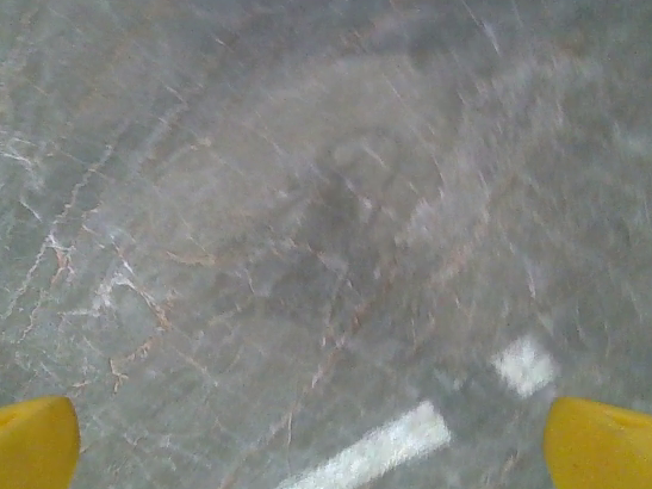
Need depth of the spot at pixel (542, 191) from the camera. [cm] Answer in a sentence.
The z-distance from the camera to the spot at pixel (542, 191) is 18.4 cm.
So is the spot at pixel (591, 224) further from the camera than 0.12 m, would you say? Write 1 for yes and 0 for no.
1
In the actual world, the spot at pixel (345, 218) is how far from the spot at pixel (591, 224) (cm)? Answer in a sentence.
The Euclidean distance from the spot at pixel (345, 218) to the spot at pixel (591, 224) measures 9.7 cm.
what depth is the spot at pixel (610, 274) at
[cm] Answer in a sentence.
In this image, the depth of the spot at pixel (610, 274) is roughly 18.8 cm.
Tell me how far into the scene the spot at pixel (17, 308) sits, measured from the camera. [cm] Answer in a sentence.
Along the camera's viewing axis, the spot at pixel (17, 308) is 18.8 cm out.
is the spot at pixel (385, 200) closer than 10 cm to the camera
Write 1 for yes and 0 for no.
0
